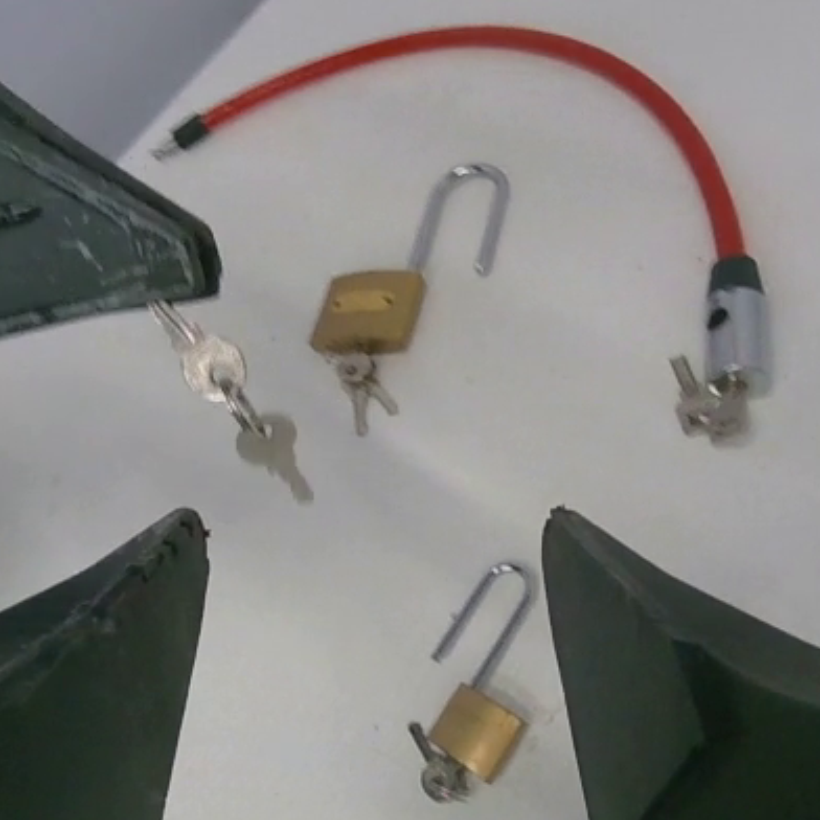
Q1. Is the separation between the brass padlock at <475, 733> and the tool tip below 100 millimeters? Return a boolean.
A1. false

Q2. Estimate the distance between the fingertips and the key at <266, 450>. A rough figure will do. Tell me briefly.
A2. About 293 millimeters straight-line.

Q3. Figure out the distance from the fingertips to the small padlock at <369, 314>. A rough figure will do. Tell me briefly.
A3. 291 millimeters.

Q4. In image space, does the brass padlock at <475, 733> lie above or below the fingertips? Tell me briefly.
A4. The brass padlock at <475, 733> appears below the fingertips in the picture.

